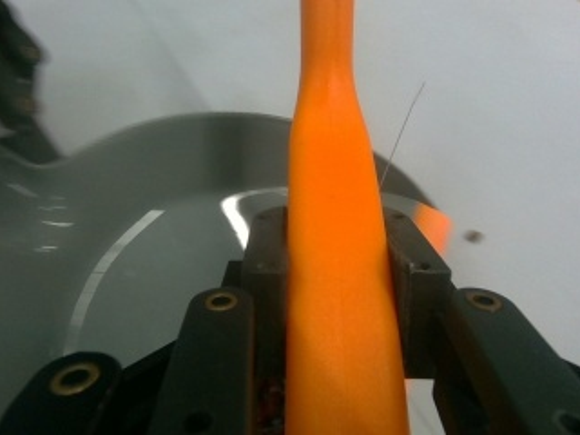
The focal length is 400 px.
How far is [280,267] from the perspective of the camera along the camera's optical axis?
7.9 centimetres

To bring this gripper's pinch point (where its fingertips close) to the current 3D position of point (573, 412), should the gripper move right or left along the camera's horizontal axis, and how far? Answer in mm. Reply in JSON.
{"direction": "right", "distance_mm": 25}

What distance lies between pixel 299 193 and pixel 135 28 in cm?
24.0

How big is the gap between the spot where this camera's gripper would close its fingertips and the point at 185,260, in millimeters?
82

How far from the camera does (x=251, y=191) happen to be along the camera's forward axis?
7.61 inches

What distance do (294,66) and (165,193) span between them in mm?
120

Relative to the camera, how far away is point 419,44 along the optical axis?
262mm

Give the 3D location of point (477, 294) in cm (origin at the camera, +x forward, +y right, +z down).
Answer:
(7.3, 3.5, 1.4)

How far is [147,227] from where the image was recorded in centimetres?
18.1

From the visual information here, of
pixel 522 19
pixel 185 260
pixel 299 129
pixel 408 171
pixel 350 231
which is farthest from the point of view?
pixel 522 19

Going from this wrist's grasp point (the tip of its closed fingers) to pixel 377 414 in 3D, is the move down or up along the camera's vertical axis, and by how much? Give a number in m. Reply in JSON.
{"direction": "down", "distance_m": 0.028}

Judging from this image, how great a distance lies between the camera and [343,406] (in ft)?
0.224

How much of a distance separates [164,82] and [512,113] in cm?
20.7

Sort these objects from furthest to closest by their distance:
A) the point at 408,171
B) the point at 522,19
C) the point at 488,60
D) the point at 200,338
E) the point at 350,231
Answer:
the point at 522,19 > the point at 488,60 > the point at 408,171 > the point at 350,231 > the point at 200,338

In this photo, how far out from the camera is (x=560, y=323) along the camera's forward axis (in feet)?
0.515

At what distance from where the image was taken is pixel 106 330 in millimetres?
154

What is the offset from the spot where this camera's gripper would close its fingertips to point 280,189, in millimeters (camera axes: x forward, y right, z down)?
(82, -15, -20)

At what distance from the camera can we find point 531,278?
16.8cm

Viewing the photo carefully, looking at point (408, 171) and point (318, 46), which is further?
point (408, 171)

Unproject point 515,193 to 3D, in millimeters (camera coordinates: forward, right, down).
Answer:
(194, 112, -12)

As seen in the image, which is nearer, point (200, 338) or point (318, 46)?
point (200, 338)

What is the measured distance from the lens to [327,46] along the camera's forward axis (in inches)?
4.72

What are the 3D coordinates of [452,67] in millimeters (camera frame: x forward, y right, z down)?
(249, 103, -95)

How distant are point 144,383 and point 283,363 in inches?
1.07

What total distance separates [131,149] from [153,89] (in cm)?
4.8

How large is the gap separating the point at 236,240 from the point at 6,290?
9.6 cm
